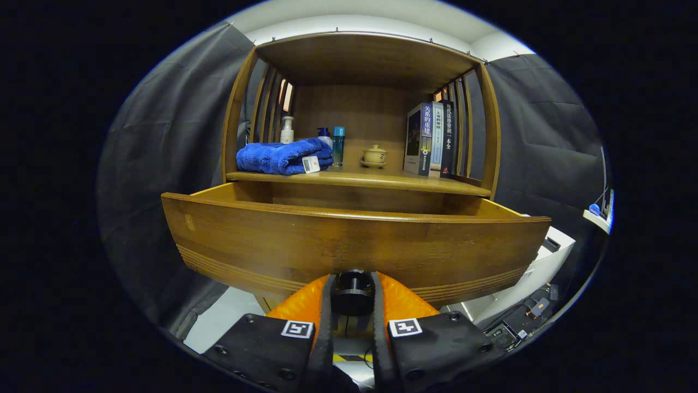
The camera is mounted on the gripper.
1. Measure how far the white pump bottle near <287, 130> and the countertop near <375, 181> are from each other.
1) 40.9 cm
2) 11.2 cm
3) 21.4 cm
1
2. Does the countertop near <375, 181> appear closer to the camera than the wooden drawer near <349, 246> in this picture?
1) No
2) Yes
1
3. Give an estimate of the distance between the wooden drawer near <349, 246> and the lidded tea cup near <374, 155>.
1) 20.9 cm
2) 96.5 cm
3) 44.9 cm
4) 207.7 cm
3
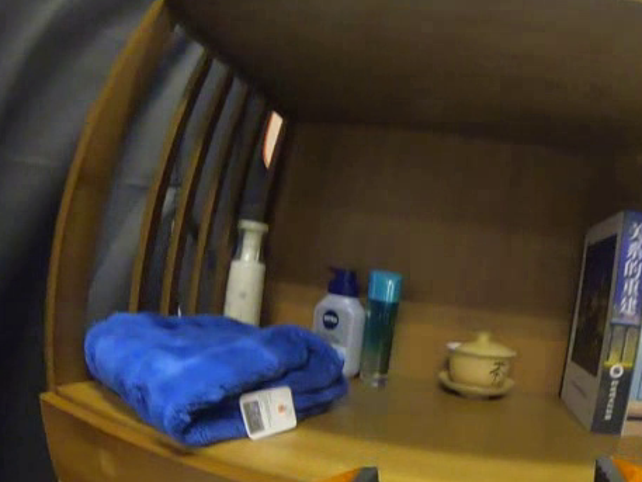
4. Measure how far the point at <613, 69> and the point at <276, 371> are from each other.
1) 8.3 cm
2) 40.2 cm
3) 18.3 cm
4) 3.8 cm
2
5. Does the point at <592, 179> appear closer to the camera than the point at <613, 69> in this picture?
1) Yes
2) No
2
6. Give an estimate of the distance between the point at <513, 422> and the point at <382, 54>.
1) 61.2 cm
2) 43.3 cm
2
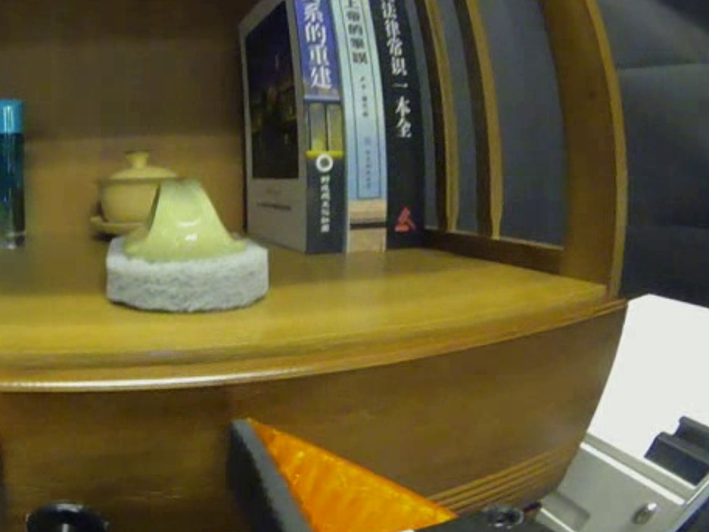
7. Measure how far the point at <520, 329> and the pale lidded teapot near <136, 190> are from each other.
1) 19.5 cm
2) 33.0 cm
2
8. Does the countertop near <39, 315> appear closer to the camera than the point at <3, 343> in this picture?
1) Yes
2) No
2
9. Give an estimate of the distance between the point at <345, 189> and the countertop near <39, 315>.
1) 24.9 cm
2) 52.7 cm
1
